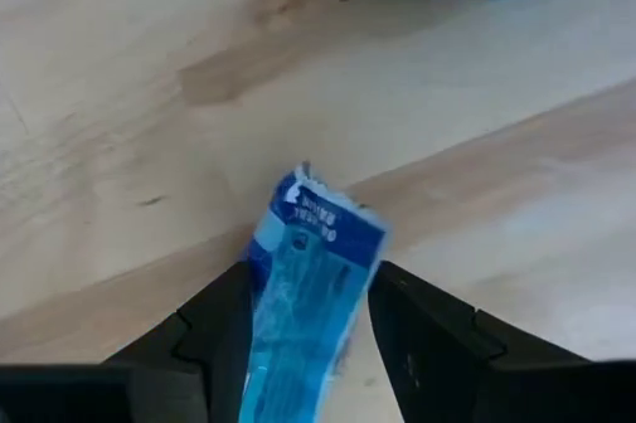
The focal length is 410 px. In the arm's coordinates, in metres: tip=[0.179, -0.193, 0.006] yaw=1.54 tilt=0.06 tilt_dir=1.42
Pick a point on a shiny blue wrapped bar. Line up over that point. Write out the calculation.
Shiny blue wrapped bar: pixel (307, 290)
Spot straight below the gripper: (307, 271)
Error right in the picture ≈ -0.002 m
Error up in the picture ≈ 0.001 m
Picture right, in the arm's axes = (cos(yaw), sin(yaw)) = (cos(1.54), sin(1.54)) = (0.031, 1.000)
Picture up, in the arm's axes = (-sin(yaw), cos(yaw)) = (-1.000, 0.031)
Move = error right × picture right + error up × picture up = -0.002 × (0.031, 1.000) + 0.001 × (-1.000, 0.031) = (-0.001, -0.002) m
Goal = tip + move = (0.179, -0.193) + (-0.001, -0.002) = (0.178, -0.195) m
Distance to move = √((-0.001)² + (-0.002)²) = 0.002 m
Already lined up (within 0.02 m)? 0.002 < 0.02, so yes
